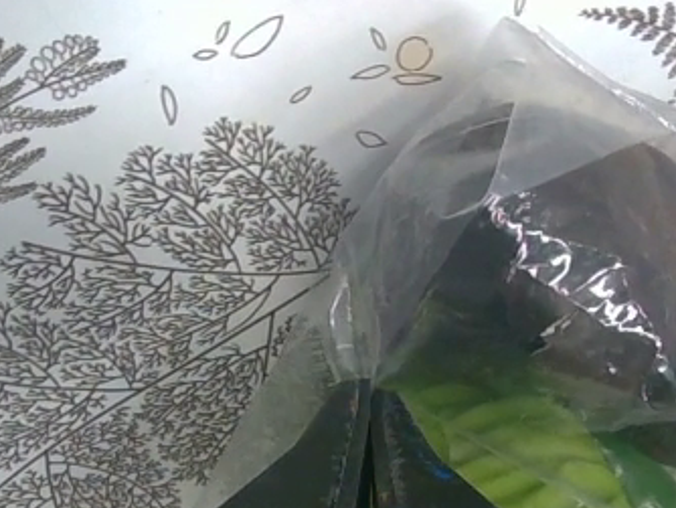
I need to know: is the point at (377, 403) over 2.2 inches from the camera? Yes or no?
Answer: yes
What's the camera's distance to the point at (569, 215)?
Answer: roughly 6.3 inches
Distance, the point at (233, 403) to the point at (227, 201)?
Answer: roughly 2.1 inches
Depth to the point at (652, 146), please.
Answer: roughly 6.9 inches
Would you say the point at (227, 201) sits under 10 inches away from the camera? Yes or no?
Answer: yes
